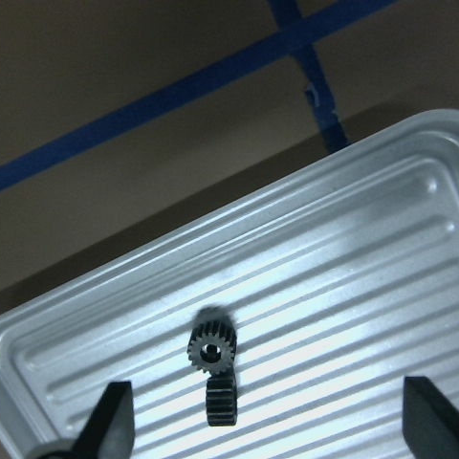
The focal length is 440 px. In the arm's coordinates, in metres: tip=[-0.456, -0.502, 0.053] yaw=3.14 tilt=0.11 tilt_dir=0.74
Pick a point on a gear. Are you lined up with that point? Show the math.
Gear: at (212, 346)
Where the gripper would land: (266, 337)
Error right in the image ≈ -0.024 m
Error up in the image ≈ -0.002 m
Image right, in the arm's axes = (cos(yaw), sin(yaw)) = (cos(3.14), sin(3.14)) = (-1.000, 0.002)
Image up, in the arm's axes = (-sin(yaw), cos(yaw)) = (-0.002, -1.000)
Move = error right * image right + error up * image up = -0.024 * (-1.000, 0.002) + (-0.002) * (-0.002, -1.000) = (0.024, 0.002) m
New position = tip + move = (-0.456, -0.502) + (0.024, 0.002) = (-0.432, -0.500) m
Distance to move = sqrt(0.024^2 + 0.002^2) = 0.024 m
Lined up (within 0.02 m)? 0.024 >= 0.02, so no
